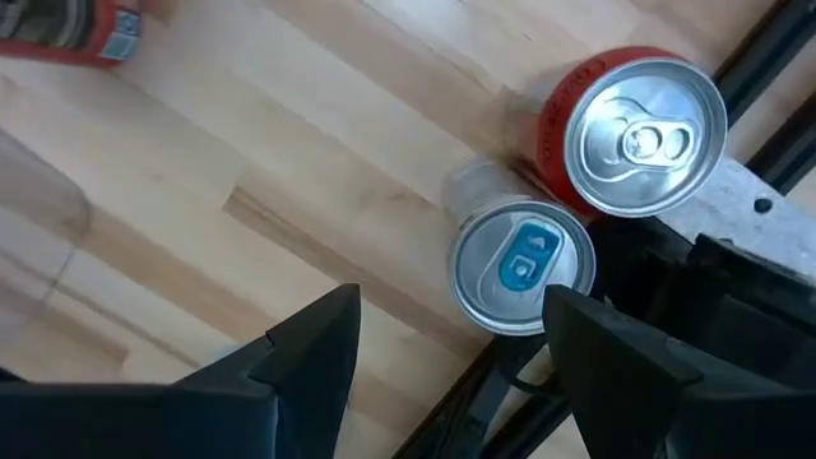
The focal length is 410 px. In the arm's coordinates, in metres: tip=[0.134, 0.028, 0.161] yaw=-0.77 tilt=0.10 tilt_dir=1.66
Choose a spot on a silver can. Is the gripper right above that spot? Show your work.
Silver can: at (523, 249)
Spot straight below the gripper: (452, 249)
Error right in the image ≈ 0.025 m
Error up in the image ≈ 0.002 m
Image right, in the arm's axes = (cos(yaw), sin(yaw)) = (cos(-0.77), sin(-0.77)) = (0.718, -0.696)
Image up, in the arm's axes = (-sin(yaw), cos(yaw)) = (0.696, 0.718)
Move = error right × image right + error up × image up = 0.025 × (0.718, -0.696) + 0.002 × (0.696, 0.718) = (0.019, -0.016) m
Target = tip + move = (0.134, 0.028) + (0.019, -0.016) = (0.153, 0.012) m
Length of the move = √(0.019² + (-0.016)²) = 0.025 m
Lined up (within 0.02 m)? 0.025 ≥ 0.02, so no
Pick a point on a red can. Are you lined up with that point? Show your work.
Red can: at (80, 32)
Spot straight below the gripper: (452, 249)
Error right in the image ≈ -0.198 m
Error up in the image ≈ 0.088 m
Image right, in the arm's axes = (cos(yaw), sin(yaw)) = (cos(-0.77), sin(-0.77)) = (0.718, -0.696)
Image up, in the arm's axes = (-sin(yaw), cos(yaw)) = (0.696, 0.718)
Move = error right × image right + error up × image up = -0.198 × (0.718, -0.696) + 0.088 × (0.696, 0.718) = (-0.081, 0.201) m
Target = tip + move = (0.134, 0.028) + (-0.081, 0.201) = (0.053, 0.229) m
Length of the move = √((-0.081)² + 0.201²) = 0.217 m
Lined up (within 0.02 m)? 0.217 ≥ 0.02, so no
